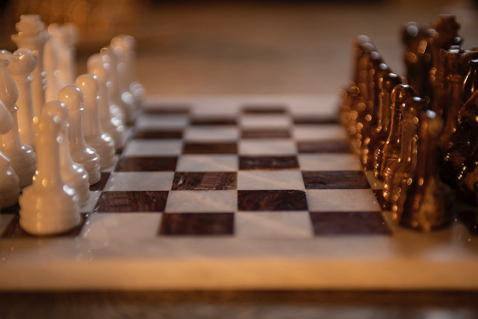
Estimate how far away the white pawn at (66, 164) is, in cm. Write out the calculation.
Opposite edges: (50, 101), (83, 206)
Actual size ~ 5.1 cm
Size in pixels = sqrt((83 - 50)**2 + (206 - 101)**2) = 110 px
Focal length ~ 950 px
Depth = focal length * actual size / size in pixels = 950 * 5.1 / 110 = 44.0 cm
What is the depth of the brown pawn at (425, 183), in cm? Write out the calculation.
Opposite edges: (427, 109), (427, 231)
Actual size ~ 5.4 cm
Size in pixels = 231 - 109 = 122 px
Depth = focal length * actual size / size in pixels = 950 * 5.4 / 122 = 42.0 cm
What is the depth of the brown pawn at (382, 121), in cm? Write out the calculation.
Opposite edges: (392, 72), (369, 169)
Actual size ~ 5.1 cm
Size in pixels = sqrt((392 - 369)**2 + (169 - 72)**2) = 100 px
Depth = focal length * actual size / size in pixels = 950 * 5.1 / 100 = 48.5 cm
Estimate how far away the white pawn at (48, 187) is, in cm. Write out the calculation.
Opposite edges: (48, 115), (48, 235)
Actual size ~ 5.3 cm
Size in pixels = 235 - 115 = 120 px
Depth = focal length * actual size / size in pixels = 950 * 5.3 / 120 = 42.0 cm
